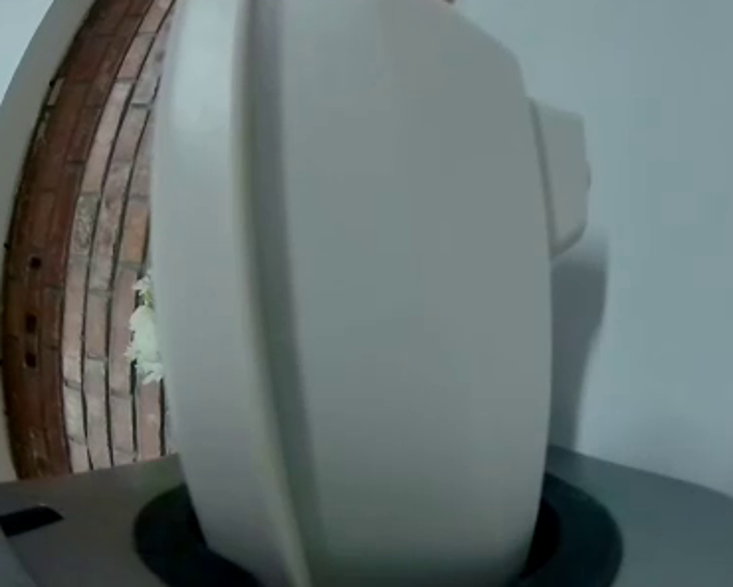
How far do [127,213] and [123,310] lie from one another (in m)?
0.175

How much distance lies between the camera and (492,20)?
0.125 m

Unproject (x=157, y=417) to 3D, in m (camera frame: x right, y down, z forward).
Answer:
(-0.387, 0.232, 0.472)

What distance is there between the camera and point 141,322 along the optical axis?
302 mm

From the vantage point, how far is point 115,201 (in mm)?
442

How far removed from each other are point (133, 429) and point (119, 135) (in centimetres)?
55.8

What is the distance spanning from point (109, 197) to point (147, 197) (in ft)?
0.268

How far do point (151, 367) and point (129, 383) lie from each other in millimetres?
223

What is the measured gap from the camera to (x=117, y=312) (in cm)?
45.2

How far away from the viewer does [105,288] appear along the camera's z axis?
17.56 inches

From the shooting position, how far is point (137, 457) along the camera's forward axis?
463 mm

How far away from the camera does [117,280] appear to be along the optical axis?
1.477 feet

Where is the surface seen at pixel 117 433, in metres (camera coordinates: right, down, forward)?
(-0.481, 0.274, 0.456)

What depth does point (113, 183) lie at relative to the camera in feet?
1.437

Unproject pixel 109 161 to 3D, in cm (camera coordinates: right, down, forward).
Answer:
(-48.4, -24.3, 43.3)

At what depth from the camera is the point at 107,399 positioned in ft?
1.481
